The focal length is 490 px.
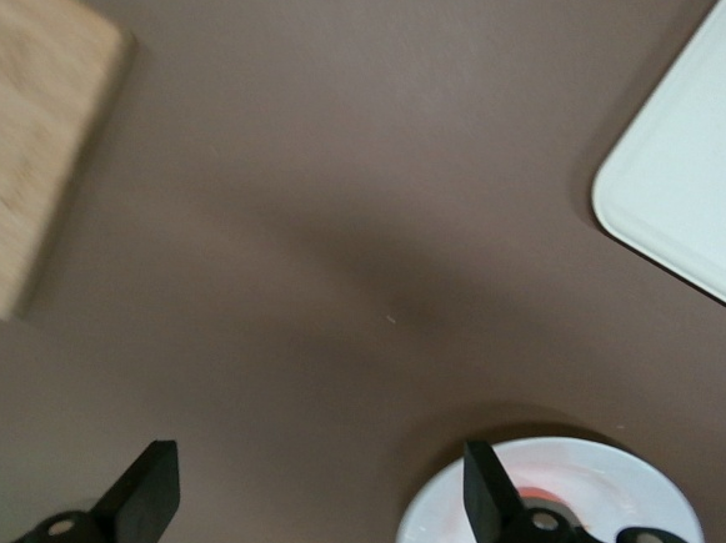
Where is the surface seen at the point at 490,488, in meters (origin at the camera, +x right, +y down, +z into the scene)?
(0.032, 0.054, 0.120)

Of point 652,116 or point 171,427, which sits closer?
point 652,116

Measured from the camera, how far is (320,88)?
323mm

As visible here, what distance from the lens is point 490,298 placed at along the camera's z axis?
0.356 metres

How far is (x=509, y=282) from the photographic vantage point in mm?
352

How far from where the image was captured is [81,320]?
0.380 m

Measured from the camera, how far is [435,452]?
0.393m

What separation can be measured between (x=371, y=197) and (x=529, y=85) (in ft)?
0.414

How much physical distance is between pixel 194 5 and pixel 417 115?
0.165 metres

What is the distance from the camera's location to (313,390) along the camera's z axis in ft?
1.262

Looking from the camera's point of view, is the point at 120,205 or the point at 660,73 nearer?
the point at 660,73

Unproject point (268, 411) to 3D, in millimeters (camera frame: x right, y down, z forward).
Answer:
(-77, 114, 392)

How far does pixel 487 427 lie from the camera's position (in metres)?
0.384

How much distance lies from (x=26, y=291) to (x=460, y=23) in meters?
0.376

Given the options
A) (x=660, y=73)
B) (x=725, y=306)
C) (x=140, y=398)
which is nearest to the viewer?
(x=660, y=73)

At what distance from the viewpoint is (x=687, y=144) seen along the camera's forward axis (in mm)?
317

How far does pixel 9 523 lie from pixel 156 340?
25.1 cm
